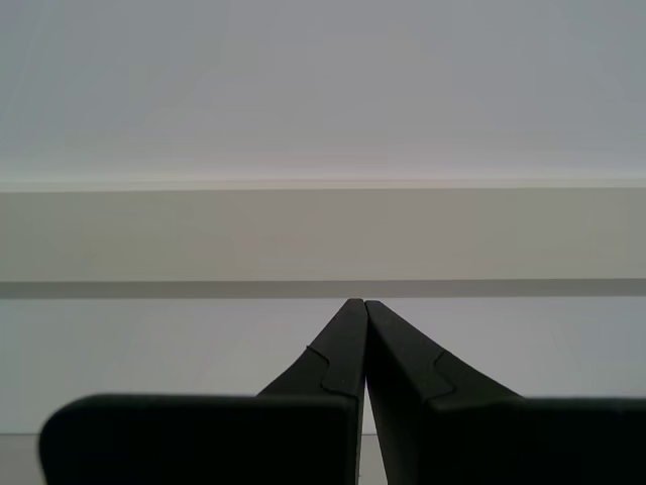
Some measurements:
Operator: In the actual world, the spot at (292, 86) is how far from the spot at (146, 308) in mm?
Robot: 283
Operator: What depth does the camera see the spot at (293, 131) at in mm?
Robot: 379
Operator: Estimate the distance from the camera to the spot at (165, 190). Measure in mm.
Robot: 388
Operator: What's the camera depth reading for the spot at (245, 260) in mm?
Robot: 409
